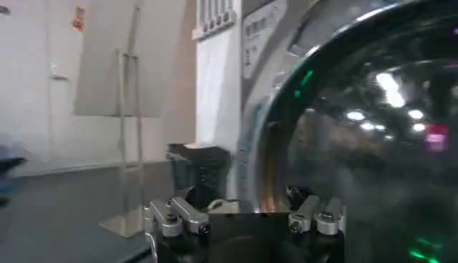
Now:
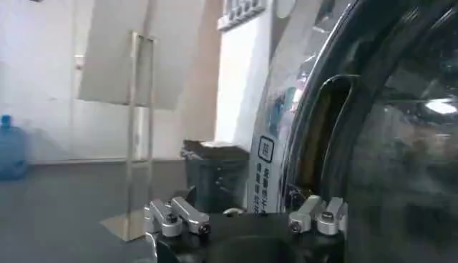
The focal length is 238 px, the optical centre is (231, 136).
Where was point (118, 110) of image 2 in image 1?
[98, 118]
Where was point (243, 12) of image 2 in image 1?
[216, 25]
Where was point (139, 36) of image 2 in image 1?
[125, 55]
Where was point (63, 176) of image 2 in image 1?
[49, 186]
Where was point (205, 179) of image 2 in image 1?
[190, 177]
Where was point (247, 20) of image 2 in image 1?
[219, 32]
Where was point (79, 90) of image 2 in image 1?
[73, 107]
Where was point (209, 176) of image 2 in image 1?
[194, 174]
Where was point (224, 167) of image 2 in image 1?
[207, 166]
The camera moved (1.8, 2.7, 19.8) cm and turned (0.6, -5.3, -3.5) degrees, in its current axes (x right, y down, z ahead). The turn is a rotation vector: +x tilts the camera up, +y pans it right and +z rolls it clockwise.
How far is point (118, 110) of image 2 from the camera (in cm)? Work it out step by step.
In image 1: (98, 118)
Lens distortion: small
With the camera's turn undone = (98, 118) rotated by (-0.6, 5.3, 3.5) degrees = (127, 114)
Shift in x = 127 - 118 = 9 px, too small to triangulate
Estimated depth ~ 280.4 cm
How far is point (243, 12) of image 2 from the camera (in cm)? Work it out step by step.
In image 1: (216, 25)
Lens distortion: small
With the camera's turn undone = (216, 25) rotated by (-0.6, 5.3, 3.5) degrees = (245, 28)
Shift in y = 28 - 12 = 16 px
Pixels from centre = 28 - 136 = -108 px
Depth = (focal length * move down - pixels from centre * move ahead) / shift = (238 * 2.7 - (-108) * 19.8) / 16 = (642.6 - (-2138.4)) / 16 = 2781 / 16 = 173.8 cm
